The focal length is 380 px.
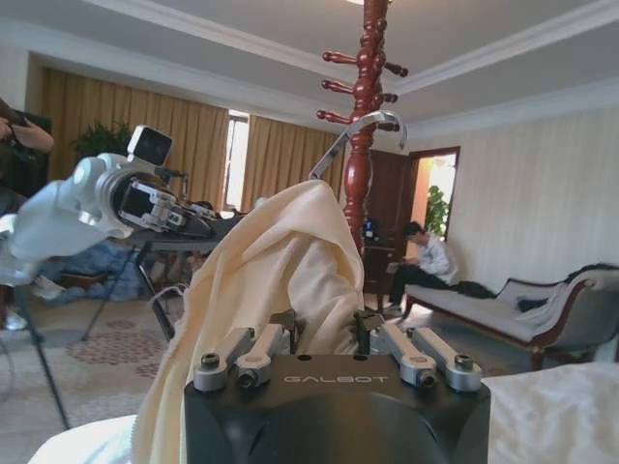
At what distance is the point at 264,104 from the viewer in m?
4.81

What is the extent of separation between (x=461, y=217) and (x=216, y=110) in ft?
11.63

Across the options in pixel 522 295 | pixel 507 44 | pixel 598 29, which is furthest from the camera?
pixel 522 295

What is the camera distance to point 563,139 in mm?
3585

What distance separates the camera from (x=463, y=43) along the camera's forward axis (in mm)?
3193

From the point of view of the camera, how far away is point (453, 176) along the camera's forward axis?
481.5 centimetres

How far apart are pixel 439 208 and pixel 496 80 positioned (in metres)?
1.93

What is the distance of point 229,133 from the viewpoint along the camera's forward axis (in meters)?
5.32

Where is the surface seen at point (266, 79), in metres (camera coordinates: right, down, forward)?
(-0.460, -1.837, 4.454)

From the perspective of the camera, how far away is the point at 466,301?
373.6 centimetres

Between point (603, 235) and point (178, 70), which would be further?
point (178, 70)

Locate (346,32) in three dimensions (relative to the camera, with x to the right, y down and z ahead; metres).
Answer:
(0.356, -1.753, 3.248)

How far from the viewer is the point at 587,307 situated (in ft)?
8.94

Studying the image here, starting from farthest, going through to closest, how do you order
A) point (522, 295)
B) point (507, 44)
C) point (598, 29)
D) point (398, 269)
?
point (398, 269)
point (522, 295)
point (507, 44)
point (598, 29)

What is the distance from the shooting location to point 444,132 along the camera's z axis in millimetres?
4994

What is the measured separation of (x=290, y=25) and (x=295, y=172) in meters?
2.52

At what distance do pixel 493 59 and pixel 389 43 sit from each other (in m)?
0.89

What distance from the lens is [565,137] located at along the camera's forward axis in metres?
3.57

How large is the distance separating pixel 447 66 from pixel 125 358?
368.8 centimetres

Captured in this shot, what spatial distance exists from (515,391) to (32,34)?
4.93 m

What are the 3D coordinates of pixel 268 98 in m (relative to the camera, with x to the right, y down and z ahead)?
(-0.473, -1.751, 4.822)

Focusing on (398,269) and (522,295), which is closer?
(522,295)

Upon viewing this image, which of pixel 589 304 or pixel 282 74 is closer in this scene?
pixel 589 304
